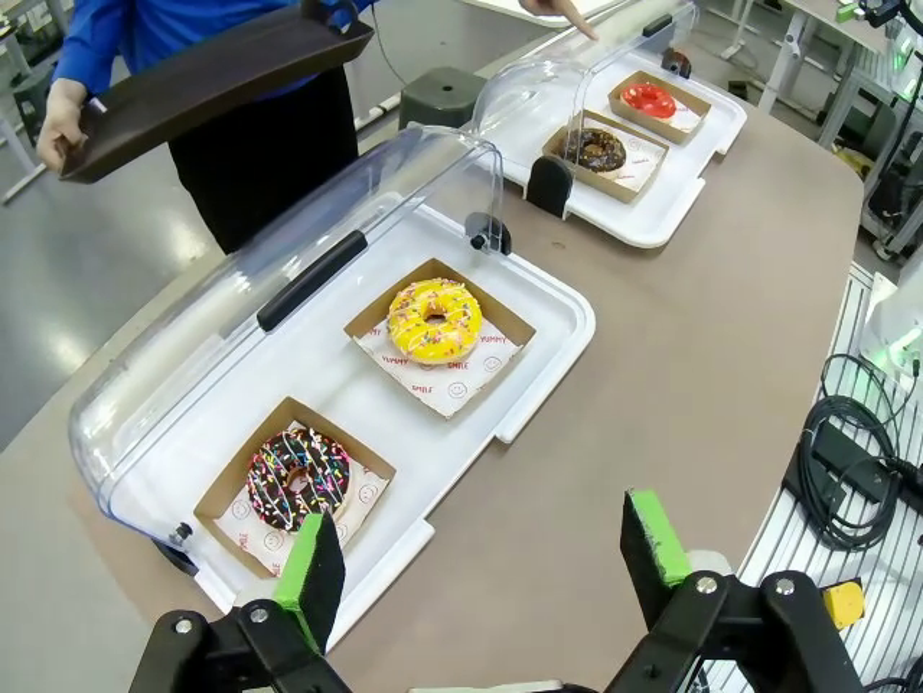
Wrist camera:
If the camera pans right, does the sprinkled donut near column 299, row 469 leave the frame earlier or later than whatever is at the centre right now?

earlier

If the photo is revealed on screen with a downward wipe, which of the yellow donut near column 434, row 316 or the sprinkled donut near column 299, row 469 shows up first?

the yellow donut

